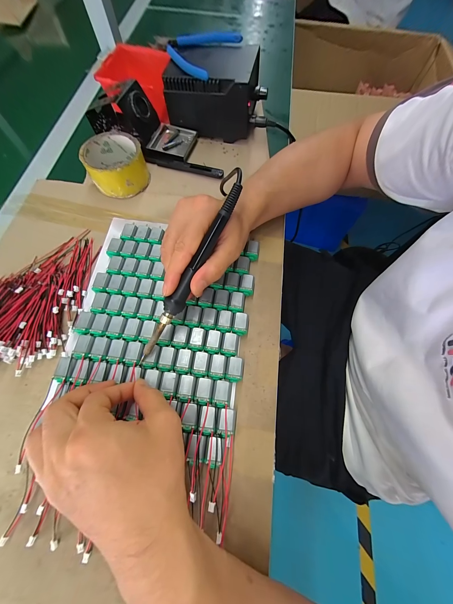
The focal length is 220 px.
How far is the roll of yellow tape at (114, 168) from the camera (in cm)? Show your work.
Edge pixels: (99, 133), (134, 196)
Physical size across the view ~ 11.1 cm
Size in pixels = sqrt((134 - 99)**2 + (196 - 133)**2) = 72 px
Distance = focal length * physical size / size in pixels = 220 * 11.1 / 72 = 33.9 cm
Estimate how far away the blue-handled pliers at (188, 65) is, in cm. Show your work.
Edge pixels: (156, 42), (241, 42)
Physical size across the view ~ 13.5 cm
Size in pixels = 241 - 156 = 85 px
Distance = focal length * physical size / size in pixels = 220 * 13.5 / 85 = 34.9 cm
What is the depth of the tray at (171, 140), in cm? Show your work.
Edge pixels: (151, 138), (193, 149)
Physical size across the view ~ 7.7 cm
Size in pixels = sqrt((193 - 151)**2 + (149 - 138)**2) = 43 px
Distance = focal length * physical size / size in pixels = 220 * 7.7 / 43 = 39.4 cm
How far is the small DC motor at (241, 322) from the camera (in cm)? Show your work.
Edge pixels: (240, 312), (240, 335)
Physical size across the view ~ 2.9 cm
Size in pixels = 335 - 312 = 23 px
Distance = focal length * physical size / size in pixels = 220 * 2.9 / 23 = 27.7 cm
